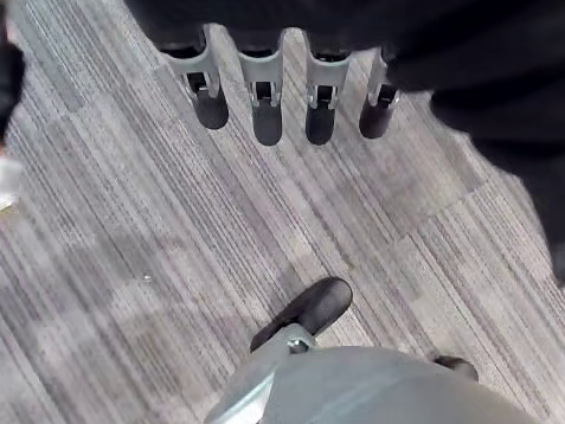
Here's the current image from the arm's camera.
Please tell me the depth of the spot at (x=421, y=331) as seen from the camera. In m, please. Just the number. 0.585
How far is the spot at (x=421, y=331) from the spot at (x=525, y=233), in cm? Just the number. 23.8
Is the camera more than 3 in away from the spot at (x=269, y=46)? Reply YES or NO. YES
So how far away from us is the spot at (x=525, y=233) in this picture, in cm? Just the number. 60.5
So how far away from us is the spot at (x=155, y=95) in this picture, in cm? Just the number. 61.7
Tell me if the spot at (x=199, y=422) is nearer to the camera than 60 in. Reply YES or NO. YES
